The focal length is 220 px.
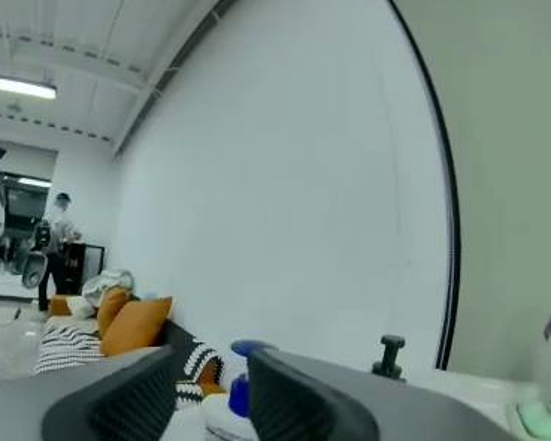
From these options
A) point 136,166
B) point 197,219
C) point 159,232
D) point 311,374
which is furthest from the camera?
point 136,166

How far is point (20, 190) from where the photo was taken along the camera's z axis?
70.97 inches

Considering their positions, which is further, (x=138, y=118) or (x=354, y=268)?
(x=138, y=118)

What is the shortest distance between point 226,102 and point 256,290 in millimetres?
841

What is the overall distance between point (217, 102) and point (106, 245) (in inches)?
104.41

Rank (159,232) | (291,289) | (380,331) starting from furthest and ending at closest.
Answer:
(159,232) → (291,289) → (380,331)

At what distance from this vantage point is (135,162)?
2.012 meters

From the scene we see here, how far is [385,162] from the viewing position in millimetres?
489

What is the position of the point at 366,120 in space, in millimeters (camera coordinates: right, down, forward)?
(226, -238, 531)

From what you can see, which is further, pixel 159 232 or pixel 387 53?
pixel 159 232

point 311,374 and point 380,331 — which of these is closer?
point 311,374

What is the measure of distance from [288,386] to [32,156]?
151.74 inches

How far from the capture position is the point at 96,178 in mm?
2460

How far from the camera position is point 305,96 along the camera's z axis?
66.9 cm

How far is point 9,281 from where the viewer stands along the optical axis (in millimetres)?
1555

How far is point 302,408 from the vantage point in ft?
0.198

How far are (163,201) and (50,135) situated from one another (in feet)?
8.649

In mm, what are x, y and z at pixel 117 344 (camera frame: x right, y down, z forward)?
(-726, 599, 801)

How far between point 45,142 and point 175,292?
3094 millimetres

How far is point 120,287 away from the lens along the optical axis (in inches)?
52.08

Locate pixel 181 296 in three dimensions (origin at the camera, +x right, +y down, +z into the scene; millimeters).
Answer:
(-428, 359, 947)

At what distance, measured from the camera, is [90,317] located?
131.2 cm

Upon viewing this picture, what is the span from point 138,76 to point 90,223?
6.608 ft
